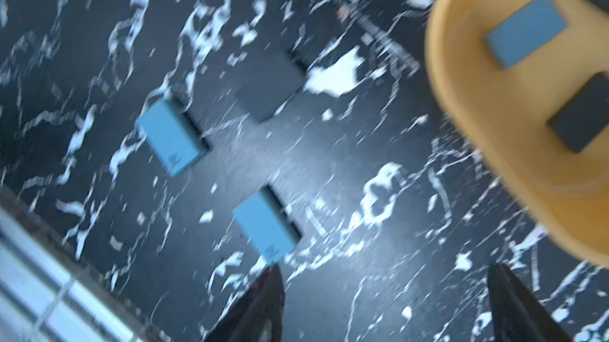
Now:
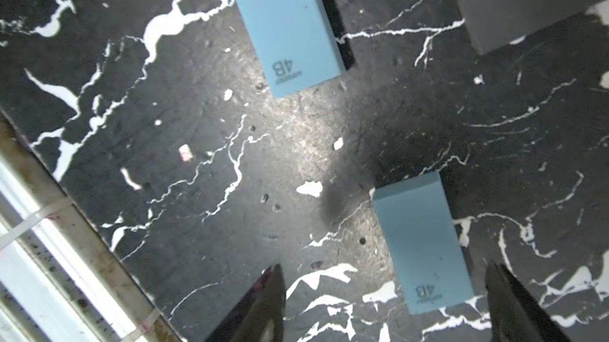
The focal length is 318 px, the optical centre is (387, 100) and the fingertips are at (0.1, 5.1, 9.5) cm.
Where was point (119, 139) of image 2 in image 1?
[106, 222]
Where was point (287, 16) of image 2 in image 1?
[169, 135]
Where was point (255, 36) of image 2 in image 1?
[159, 149]
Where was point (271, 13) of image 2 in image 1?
[162, 136]
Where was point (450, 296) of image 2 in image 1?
[284, 249]
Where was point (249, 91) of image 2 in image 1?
[165, 176]
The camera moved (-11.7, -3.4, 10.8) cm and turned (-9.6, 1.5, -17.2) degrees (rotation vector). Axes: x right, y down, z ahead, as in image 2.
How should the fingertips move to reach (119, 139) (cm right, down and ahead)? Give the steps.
Same point in image 1: (106, 222)
Lens distortion: small, but non-square pixels can throw off triangulation
Depth ≈ 12.2 cm
Right of the camera = (x − centre x) × depth ÷ focal length = (119 − 387) × 12.2 ÷ 318 = -10.3 cm
Down from the camera = (y − centre y) × depth ÷ focal length = (139 − 100) × 12.2 ÷ 318 = 1.5 cm
From the fingertips = (right, down, depth) − fingertips = (-10.3, 1.5, 12.2) − (0.1, 5.1, 9.5) = (-10.4, -3.6, 2.7) cm
Between the fingers? no
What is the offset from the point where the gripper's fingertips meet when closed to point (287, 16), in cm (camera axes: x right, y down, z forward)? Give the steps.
Same point in image 1: (169, 135)
Lens distortion: small
Corrected for the turn = (169, 135) rotated by (9.6, -1.5, 17.2) degrees = (161, 13)
Parallax in x = 161 − 287 = -126 px
Pixels from centre = 161 − 387 = -226 px
Depth = (focal length × move right − pixels from centre × move ahead) ÷ parallax = (318 × (-11.7) − (-226) × 10.8) ÷ (-126) = (-3720.6 − (-2440.8)) ÷ (-126) = -1279.8 ÷ (-126) = 10.2 cm
Right of the camera ≈ -3.2 cm
Down from the camera ≈ -2.5 cm
From the fingertips = (right, down, depth) − fingertips = (-3.2, -2.5, 10.2) − (0.1, 5.1, 9.5) = (-3.3, -7.6, 0.7) cm
Between the fingers? no
